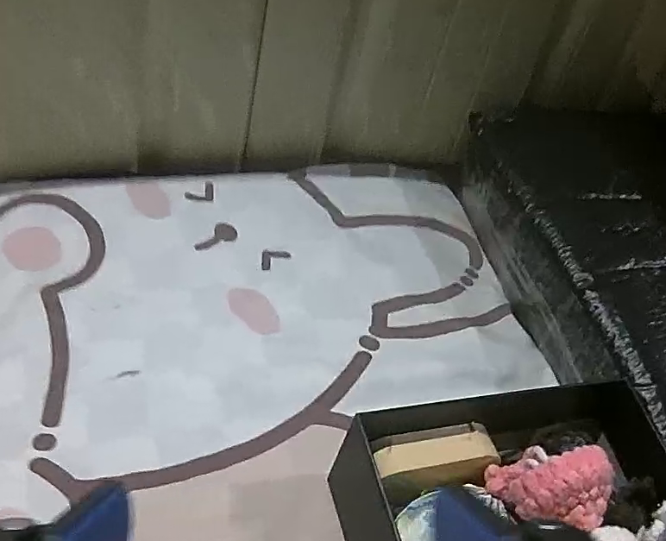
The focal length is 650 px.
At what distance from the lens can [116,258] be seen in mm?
454

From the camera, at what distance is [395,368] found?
438mm

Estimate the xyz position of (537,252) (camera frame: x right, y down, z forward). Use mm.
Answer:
(156, -16, 475)

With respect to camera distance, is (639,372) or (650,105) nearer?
(639,372)

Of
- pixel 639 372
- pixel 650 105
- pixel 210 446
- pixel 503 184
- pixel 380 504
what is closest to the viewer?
pixel 380 504

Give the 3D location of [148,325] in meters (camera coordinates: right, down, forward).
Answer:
(-0.123, 0.036, 0.419)

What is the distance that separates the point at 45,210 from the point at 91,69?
11.5cm

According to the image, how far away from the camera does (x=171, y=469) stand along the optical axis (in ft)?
1.14

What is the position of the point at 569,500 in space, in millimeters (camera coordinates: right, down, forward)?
(121, 112, 295)

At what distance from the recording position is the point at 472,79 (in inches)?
21.70

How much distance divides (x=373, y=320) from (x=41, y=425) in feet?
0.79

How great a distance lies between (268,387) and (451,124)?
12.49 inches

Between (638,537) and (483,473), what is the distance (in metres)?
0.10

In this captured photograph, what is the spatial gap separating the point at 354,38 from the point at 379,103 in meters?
0.07

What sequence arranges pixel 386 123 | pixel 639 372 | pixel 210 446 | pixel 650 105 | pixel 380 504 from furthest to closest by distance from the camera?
pixel 650 105 > pixel 386 123 > pixel 639 372 > pixel 210 446 > pixel 380 504

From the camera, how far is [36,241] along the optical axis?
0.45m

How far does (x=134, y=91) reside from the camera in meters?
0.47

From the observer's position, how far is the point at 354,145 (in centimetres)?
57.6

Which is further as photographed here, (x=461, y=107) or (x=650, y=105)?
(x=650, y=105)

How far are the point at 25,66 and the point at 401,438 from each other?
14.51 inches

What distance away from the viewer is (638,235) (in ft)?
1.56

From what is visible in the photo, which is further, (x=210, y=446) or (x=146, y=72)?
(x=146, y=72)

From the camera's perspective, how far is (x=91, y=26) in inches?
16.45
